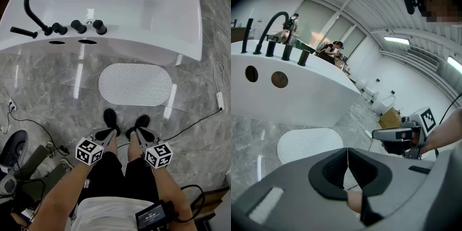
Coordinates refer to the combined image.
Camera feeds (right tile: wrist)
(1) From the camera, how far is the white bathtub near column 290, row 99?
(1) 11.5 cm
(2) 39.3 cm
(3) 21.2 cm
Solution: 2
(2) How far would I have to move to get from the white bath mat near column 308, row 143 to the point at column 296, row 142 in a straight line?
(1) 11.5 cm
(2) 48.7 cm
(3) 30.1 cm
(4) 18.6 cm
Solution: 1
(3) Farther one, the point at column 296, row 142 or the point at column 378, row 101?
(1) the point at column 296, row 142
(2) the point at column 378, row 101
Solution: 2
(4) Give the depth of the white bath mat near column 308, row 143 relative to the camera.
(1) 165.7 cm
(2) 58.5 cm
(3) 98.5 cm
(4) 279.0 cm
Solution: 2
